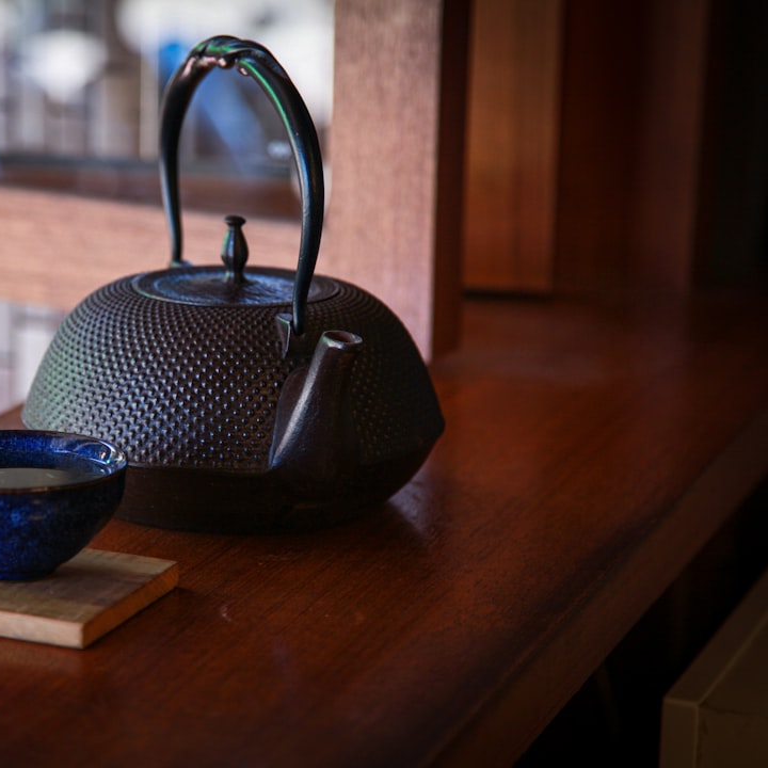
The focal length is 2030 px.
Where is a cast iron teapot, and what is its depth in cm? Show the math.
Location: (240, 365)
Edge pixels: (175, 75), (282, 527)
Size in the image = sqrt((282 - 175)^2 + (527 - 75)^2) = 464 px
Physical size: about 20.2 cm
Distance = focal length * physical size / size in the image = 2030 * 20.2 / 464 = 88.4 cm
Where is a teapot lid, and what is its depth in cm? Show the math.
Location: (226, 288)
Edge pixels: (132, 284), (335, 288)
Size in the image = sqrt((335 - 132)^2 + (288 - 284)^2) = 203 px
Physical size: about 9.3 cm
Distance = focal length * physical size / size in the image = 2030 * 9.3 / 203 = 93.0 cm
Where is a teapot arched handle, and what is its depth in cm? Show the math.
Location: (296, 134)
Edge pixels: (202, 43), (303, 333)
Size in the image = sqrt((303 - 202)^2 + (333 - 43)^2) = 307 px
Physical size: about 13.2 cm
Distance = focal length * physical size / size in the image = 2030 * 13.2 / 307 = 87.3 cm
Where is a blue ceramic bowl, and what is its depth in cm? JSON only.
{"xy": [13, 496], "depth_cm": 77.1}
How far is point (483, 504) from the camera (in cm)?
96.6
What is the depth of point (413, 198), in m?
1.220
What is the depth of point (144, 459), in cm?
87.2
